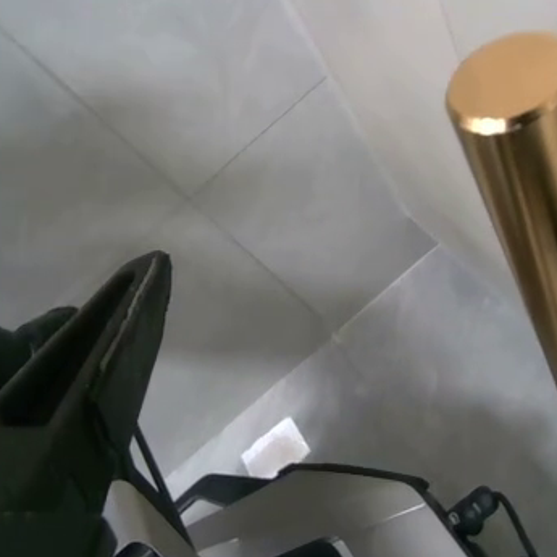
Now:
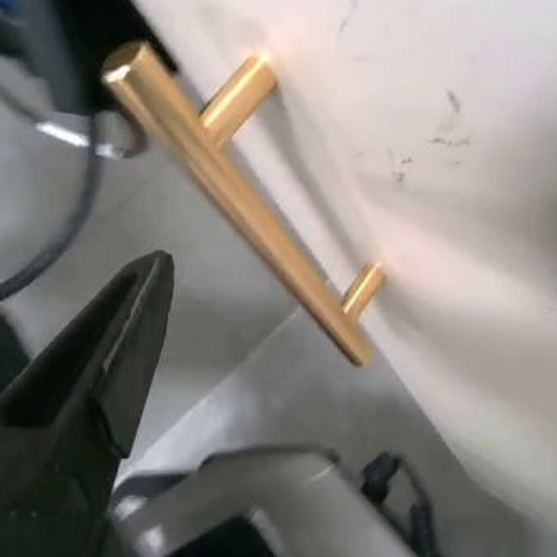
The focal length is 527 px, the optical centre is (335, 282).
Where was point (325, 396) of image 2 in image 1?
[413, 392]
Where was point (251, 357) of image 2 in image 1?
[334, 341]
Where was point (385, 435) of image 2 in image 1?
[479, 443]
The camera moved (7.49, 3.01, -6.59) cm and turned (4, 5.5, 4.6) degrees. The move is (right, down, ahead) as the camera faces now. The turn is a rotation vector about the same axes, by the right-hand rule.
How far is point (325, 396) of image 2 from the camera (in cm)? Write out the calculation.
Match in image 1: (413, 392)
Lens distortion: small
Without the rotation = (413, 392) rotated by (-4, -5.5, -4.6) degrees = (373, 425)
Parallax in x = 373 - 325 = 48 px
Pixels from centre = 373 - 335 = 38 px
Depth = (focal length × move right - pixels from centre × move ahead) / parallax = (527 × 7.49 - 38 × (-6.59)) / 48 = (3947.23 - (-250.42)) / 48 = 4197.65 / 48 = 87.5 cm
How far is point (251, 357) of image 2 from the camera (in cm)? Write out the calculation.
Match in image 1: (334, 341)
Lens distortion: small
Without the rotation = (334, 341) rotated by (-4, -5.5, -4.6) degrees = (289, 381)
Parallax in x = 289 - 251 = 38 px
Pixels from centre = 289 - 335 = -46 px
Depth = (focal length × move right - pixels from centre × move ahead) / parallax = (527 × 7.49 - (-46) × (-6.59)) / 38 = (3947.23 - 303.14) / 38 = 3644.09 / 38 = 95.9 cm
